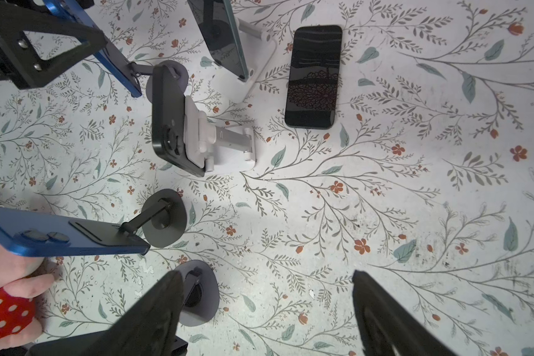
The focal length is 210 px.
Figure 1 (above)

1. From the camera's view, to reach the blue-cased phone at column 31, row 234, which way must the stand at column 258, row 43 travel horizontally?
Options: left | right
left
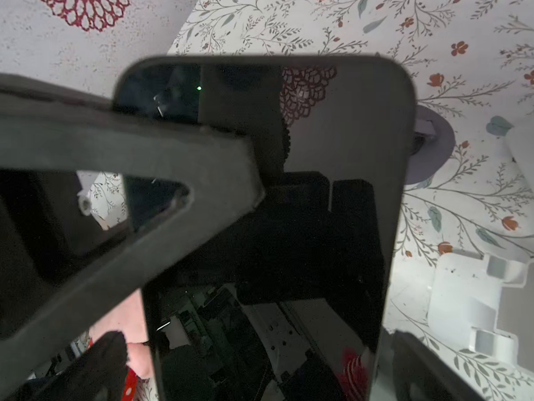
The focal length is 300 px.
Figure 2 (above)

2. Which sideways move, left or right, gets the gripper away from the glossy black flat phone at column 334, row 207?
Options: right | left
left
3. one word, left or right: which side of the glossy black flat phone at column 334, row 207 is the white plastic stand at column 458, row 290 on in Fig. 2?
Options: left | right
right
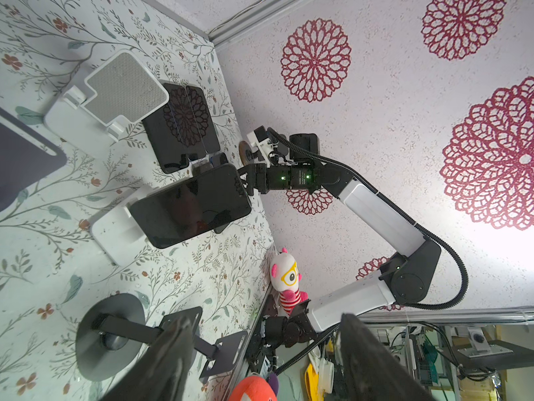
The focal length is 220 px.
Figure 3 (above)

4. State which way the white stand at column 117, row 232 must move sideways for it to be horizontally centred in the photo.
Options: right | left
right
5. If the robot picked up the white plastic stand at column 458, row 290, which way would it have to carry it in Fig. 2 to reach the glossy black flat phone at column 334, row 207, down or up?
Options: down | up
up
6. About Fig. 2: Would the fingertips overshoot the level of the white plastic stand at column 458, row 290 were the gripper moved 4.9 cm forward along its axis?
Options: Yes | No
No
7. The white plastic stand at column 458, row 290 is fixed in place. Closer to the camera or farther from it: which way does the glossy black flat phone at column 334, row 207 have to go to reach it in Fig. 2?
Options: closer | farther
farther
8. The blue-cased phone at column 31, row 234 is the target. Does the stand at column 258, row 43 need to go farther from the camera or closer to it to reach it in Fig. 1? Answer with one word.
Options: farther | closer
closer
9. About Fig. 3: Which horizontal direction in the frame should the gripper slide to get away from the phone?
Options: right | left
right
